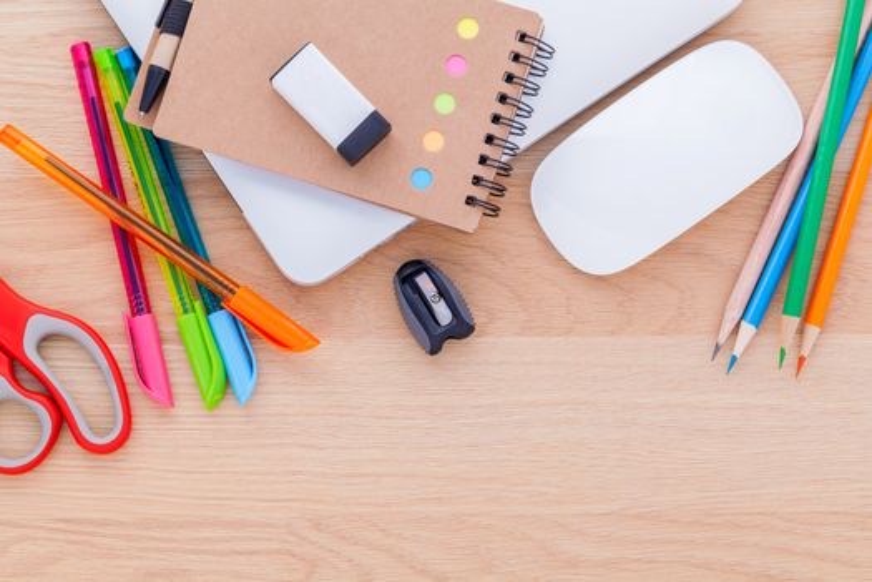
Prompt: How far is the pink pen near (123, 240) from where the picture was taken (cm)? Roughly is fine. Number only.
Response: 60

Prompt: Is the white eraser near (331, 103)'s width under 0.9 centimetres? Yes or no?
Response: No

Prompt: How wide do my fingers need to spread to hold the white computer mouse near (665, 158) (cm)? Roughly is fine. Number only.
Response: 6

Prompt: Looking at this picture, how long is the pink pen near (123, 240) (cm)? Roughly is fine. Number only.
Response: 15

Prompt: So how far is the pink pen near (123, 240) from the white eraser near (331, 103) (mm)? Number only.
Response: 105

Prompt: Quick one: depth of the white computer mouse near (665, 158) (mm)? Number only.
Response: 590

